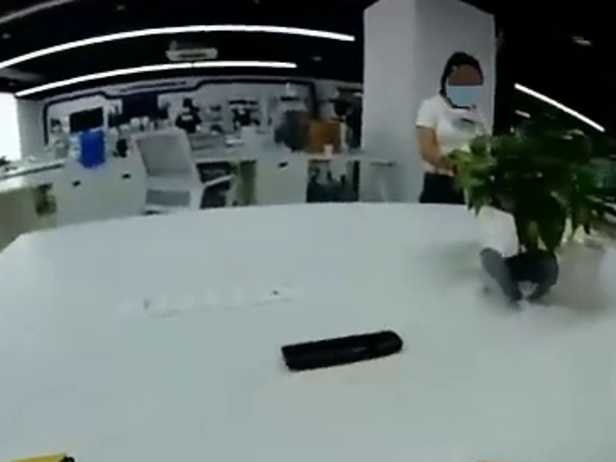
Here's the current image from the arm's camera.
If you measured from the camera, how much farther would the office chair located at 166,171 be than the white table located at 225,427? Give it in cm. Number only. 166.6
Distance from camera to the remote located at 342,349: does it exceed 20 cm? Yes.
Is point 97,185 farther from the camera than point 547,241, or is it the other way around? point 97,185
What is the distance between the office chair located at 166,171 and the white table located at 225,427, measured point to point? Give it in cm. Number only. 190.0
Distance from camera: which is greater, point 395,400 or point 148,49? point 148,49
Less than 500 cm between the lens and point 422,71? Yes.
